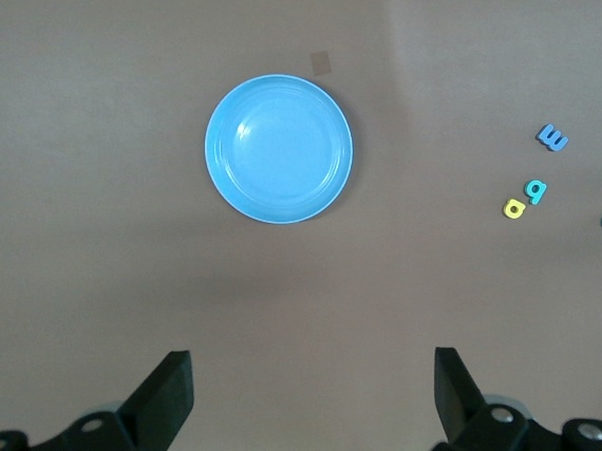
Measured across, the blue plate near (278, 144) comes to 0.196m.
